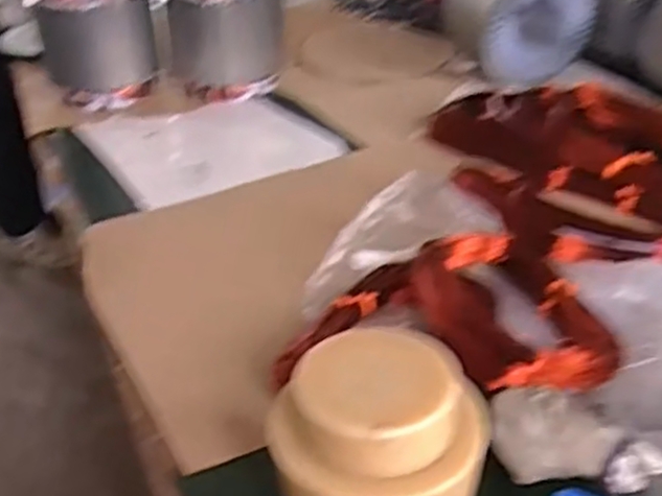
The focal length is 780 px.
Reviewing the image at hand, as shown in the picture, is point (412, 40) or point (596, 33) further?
point (412, 40)

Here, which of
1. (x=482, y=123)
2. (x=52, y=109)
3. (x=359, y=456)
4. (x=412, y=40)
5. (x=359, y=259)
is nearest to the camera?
(x=359, y=456)

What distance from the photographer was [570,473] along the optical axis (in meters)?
0.486

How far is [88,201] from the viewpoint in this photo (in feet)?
3.427

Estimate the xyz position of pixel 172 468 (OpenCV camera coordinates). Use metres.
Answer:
(-0.111, 0.154, 0.530)

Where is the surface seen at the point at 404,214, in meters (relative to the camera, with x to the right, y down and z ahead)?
(0.065, -0.029, 0.723)

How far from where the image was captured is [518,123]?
2.896ft

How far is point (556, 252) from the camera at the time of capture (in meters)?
0.689

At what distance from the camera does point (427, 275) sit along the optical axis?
0.636m

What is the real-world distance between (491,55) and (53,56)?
56.7cm

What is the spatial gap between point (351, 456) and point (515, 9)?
78.1 centimetres

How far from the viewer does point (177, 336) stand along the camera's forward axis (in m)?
0.634

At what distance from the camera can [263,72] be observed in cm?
108.0

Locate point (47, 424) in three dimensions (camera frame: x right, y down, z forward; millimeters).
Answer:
(-610, 379, 1615)

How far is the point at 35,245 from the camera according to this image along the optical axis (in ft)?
7.042

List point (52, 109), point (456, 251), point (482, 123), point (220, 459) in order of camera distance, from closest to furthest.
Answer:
1. point (220, 459)
2. point (456, 251)
3. point (482, 123)
4. point (52, 109)

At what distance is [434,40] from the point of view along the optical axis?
1.199 meters

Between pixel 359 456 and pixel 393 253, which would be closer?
pixel 359 456

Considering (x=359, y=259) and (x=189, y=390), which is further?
(x=359, y=259)

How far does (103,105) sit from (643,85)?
70.3 centimetres

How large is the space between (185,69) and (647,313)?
71.0cm

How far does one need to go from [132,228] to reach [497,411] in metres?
0.408

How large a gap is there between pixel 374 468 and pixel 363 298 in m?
0.265
